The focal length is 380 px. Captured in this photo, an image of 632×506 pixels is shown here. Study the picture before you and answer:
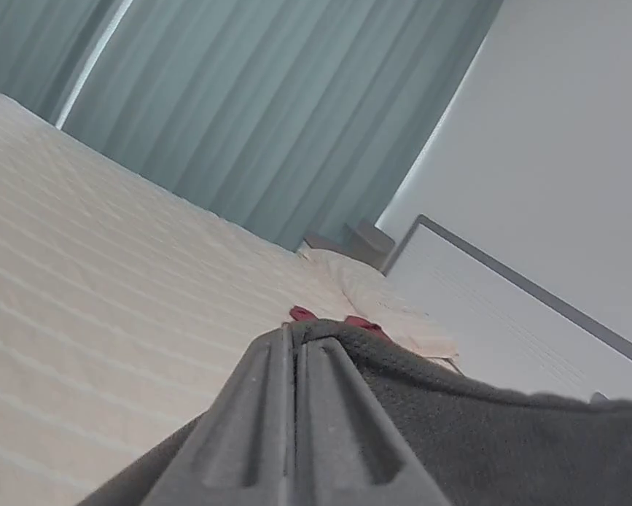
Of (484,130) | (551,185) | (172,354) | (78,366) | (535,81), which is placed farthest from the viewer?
(484,130)

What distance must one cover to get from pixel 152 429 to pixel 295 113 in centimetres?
162.1

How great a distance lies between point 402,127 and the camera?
81.60 inches

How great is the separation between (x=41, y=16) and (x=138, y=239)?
1242mm

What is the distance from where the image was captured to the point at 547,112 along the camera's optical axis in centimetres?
148.3

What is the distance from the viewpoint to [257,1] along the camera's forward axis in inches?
59.12

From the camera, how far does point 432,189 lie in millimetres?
1985

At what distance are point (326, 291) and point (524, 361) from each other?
759mm

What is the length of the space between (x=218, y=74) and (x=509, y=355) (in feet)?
5.57

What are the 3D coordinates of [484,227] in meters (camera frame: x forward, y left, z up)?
(1.619, -0.743, 0.085)

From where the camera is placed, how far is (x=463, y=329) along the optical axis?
1.51m

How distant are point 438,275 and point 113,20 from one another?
73.98 inches

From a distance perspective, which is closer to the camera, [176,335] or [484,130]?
[176,335]

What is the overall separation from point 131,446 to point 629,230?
1.43 m

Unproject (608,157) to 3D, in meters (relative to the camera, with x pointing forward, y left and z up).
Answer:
(1.191, -1.103, 0.288)

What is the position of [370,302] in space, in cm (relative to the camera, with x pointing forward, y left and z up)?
(145.1, -20.3, -19.0)

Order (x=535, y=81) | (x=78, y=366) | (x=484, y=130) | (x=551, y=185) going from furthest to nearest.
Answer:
(x=484, y=130)
(x=535, y=81)
(x=551, y=185)
(x=78, y=366)

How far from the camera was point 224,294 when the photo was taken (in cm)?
103.9

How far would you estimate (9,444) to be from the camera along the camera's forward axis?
353 mm

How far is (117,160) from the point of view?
1629 mm

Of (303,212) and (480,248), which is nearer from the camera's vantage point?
(480,248)

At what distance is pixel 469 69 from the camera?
2027 mm

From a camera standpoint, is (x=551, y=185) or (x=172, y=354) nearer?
(x=172, y=354)
